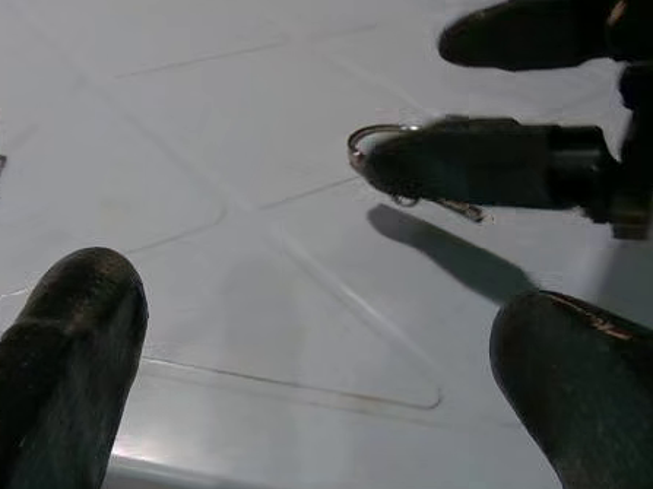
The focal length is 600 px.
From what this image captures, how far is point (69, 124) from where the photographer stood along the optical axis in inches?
9.45

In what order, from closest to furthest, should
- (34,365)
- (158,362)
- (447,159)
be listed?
(34,365) → (158,362) → (447,159)

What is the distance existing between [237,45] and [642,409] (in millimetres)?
277

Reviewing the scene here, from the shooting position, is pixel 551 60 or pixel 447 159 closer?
pixel 447 159

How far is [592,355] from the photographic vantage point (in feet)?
0.27

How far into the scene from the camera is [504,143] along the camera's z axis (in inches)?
6.76

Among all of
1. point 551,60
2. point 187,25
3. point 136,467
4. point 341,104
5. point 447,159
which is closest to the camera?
point 136,467

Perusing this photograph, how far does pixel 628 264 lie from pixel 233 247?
14.1 cm

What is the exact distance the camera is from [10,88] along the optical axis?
0.835ft

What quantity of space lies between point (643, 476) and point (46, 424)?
2.69 inches

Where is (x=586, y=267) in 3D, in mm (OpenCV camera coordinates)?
(91, 8, 215)

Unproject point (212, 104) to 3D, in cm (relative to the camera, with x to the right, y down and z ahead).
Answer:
(-5.1, -6.3, 26.3)

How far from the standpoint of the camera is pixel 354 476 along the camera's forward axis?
0.15 m

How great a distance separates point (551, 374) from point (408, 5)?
32.1 cm

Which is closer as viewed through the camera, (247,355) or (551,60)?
(247,355)

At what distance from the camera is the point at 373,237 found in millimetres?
213

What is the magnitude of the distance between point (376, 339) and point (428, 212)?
0.07 m

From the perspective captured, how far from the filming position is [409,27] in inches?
13.51

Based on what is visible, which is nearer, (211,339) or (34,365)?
(34,365)

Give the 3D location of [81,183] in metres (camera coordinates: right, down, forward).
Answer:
(-0.091, -0.023, 0.215)

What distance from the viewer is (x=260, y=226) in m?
0.21

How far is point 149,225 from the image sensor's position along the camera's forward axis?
20.4cm

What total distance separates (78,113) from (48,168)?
3.9 centimetres
